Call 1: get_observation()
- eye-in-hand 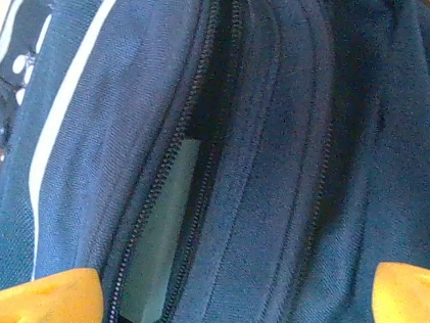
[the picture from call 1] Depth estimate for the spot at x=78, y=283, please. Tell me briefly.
The depth is 85 mm.

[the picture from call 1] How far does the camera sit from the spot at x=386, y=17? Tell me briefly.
Approximately 160 mm.

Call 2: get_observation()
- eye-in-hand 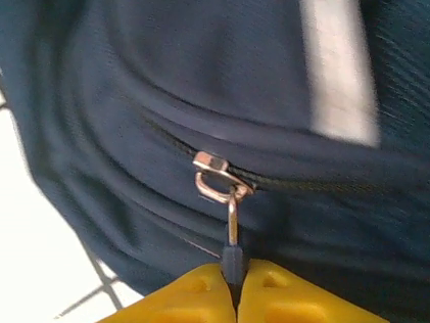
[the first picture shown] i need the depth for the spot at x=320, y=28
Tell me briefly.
Roughly 136 mm.

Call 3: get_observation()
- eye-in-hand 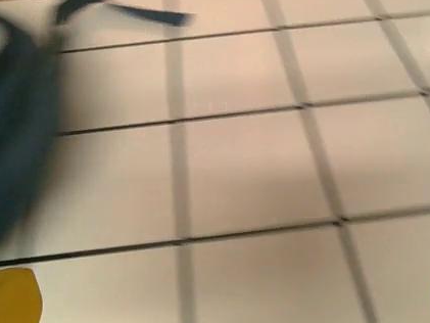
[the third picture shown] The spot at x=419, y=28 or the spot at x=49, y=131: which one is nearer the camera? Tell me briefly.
The spot at x=49, y=131 is closer to the camera.

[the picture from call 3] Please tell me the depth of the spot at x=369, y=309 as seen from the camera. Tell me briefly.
Looks like 225 mm.

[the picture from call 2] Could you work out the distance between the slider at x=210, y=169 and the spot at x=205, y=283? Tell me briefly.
Straight line: 24 mm.

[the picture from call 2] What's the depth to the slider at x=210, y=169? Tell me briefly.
About 88 mm from the camera.

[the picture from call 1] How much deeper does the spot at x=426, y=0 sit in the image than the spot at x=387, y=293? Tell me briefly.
The spot at x=426, y=0 is 87 mm farther back.

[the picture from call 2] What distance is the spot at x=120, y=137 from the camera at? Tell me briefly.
109 mm or so.

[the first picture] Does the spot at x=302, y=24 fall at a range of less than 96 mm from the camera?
nope

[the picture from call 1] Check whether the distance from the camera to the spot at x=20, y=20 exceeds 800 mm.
nope

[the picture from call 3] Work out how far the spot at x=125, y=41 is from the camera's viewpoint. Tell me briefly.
Roughly 376 mm from the viewpoint.

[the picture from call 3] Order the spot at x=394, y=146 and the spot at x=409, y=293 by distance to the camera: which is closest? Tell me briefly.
Should be the spot at x=409, y=293.

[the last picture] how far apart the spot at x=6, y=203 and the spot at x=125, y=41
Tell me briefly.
They're about 197 mm apart.

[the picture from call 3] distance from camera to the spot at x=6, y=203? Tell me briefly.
Looks like 240 mm.

